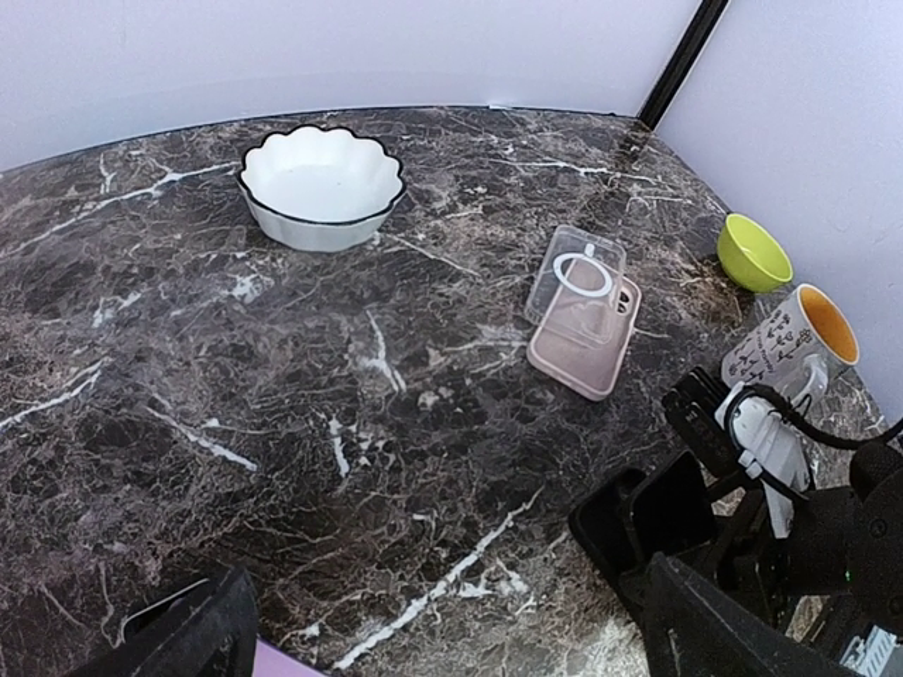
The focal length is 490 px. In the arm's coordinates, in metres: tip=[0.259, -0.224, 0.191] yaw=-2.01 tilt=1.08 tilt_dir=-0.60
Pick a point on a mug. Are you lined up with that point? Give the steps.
Mug: pixel (807, 339)
Going straight down, the gripper lands at: (359, 630)
Gap right in the image ≈ 0.328 m
Gap up in the image ≈ 0.175 m
Image right, in the arm's axes = (cos(yaw), sin(yaw)) = (cos(-2.01), sin(-2.01)) = (-0.425, -0.905)
Image up, in the arm's axes = (-sin(yaw), cos(yaw)) = (0.905, -0.425)
Move = gap right × image right + gap up × image up = 0.328 × (-0.425, -0.905) + 0.175 × (0.905, -0.425) = (0.019, -0.371) m
Target = tip + move = (0.259, -0.224) + (0.019, -0.371) = (0.278, -0.595) m
Length of the move = √(0.019² + (-0.371)²) = 0.371 m
Lined up (within 0.02 m)? 0.371 ≥ 0.02, so no
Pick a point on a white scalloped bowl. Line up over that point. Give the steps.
White scalloped bowl: pixel (320, 189)
Going straight down, the gripper lands at: (359, 630)
Gap right in the image ≈ -0.065 m
Gap up in the image ≈ 0.345 m
Image right, in the arm's axes = (cos(yaw), sin(yaw)) = (cos(-2.01), sin(-2.01)) = (-0.425, -0.905)
Image up, in the arm's axes = (-sin(yaw), cos(yaw)) = (0.905, -0.425)
Move = gap right × image right + gap up × image up = -0.065 × (-0.425, -0.905) + 0.345 × (0.905, -0.425) = (0.340, -0.088) m
Target = tip + move = (0.259, -0.224) + (0.340, -0.088) = (0.599, -0.312) m
Length of the move = √(0.340² + (-0.088)²) = 0.351 m
Lined up to begin with (within 0.02 m)? 0.351 ≥ 0.02, so no
